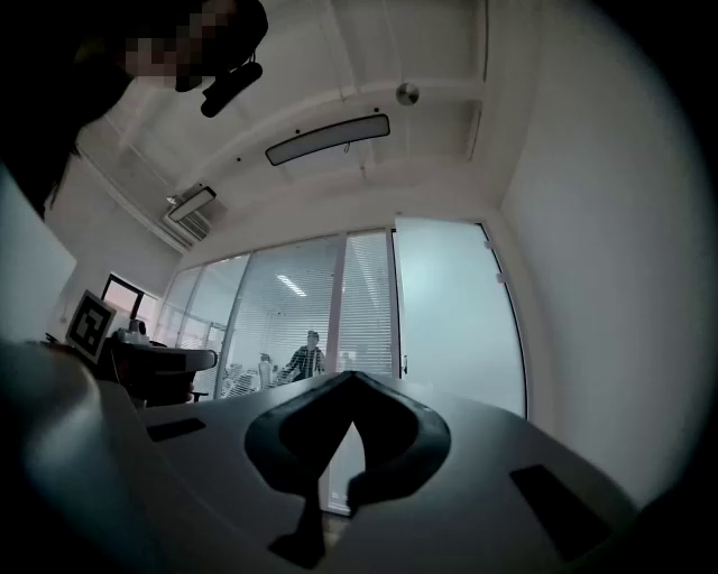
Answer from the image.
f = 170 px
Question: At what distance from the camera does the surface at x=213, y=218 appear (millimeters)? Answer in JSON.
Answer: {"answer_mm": 2794}

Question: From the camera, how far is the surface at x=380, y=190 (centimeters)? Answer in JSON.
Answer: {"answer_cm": 181.5}

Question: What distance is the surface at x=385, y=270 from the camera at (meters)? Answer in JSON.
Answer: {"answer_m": 1.337}

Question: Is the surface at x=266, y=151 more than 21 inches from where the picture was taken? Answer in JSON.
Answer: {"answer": true}

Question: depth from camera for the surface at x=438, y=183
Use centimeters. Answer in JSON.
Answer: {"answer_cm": 169.3}

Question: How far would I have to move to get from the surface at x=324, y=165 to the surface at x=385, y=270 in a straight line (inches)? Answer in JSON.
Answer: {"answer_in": 76.4}

